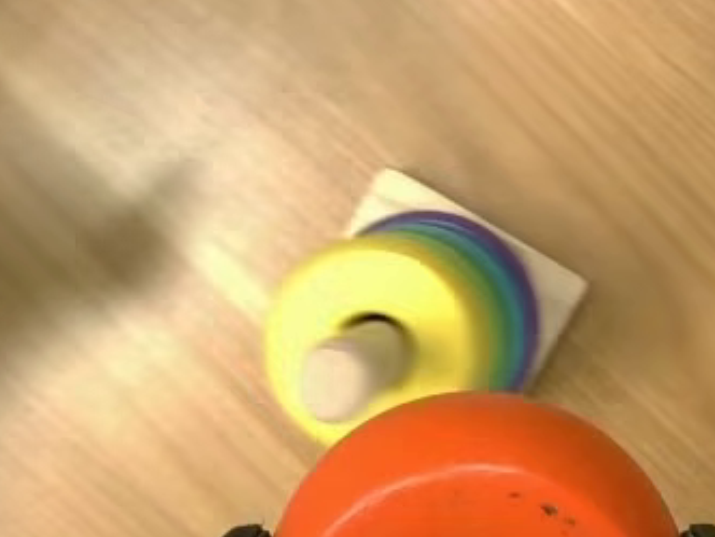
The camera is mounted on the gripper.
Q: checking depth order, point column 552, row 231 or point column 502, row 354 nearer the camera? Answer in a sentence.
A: Point column 502, row 354 is the nearer one.
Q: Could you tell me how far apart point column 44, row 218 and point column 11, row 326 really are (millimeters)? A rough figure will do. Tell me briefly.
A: About 44 mm apart.
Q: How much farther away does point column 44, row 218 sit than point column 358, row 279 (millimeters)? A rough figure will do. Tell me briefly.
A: Around 158 mm, I think.
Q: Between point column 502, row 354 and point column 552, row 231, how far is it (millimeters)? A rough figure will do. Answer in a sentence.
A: I get 110 mm.
